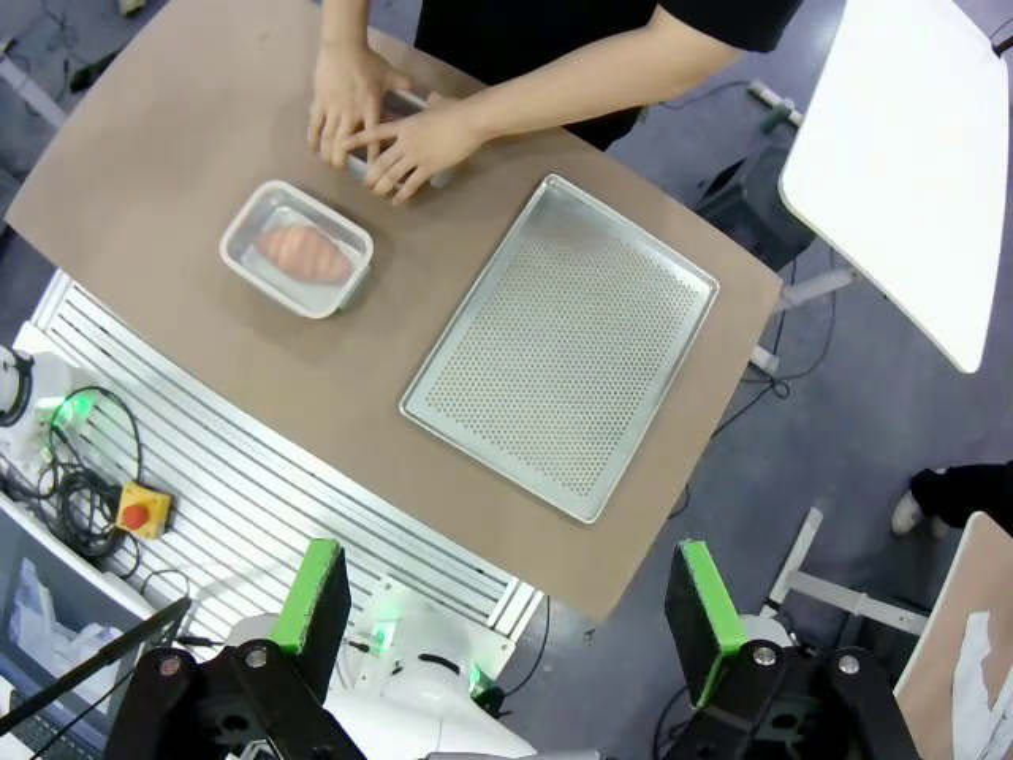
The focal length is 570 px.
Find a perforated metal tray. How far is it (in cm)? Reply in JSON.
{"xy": [546, 376], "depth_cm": 77.7}
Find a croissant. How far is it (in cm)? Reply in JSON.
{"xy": [296, 249], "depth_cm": 70.4}
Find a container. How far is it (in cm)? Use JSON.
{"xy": [276, 206], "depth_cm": 73.1}
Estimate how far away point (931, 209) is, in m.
0.914
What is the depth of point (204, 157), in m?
0.738
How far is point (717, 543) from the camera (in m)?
1.705
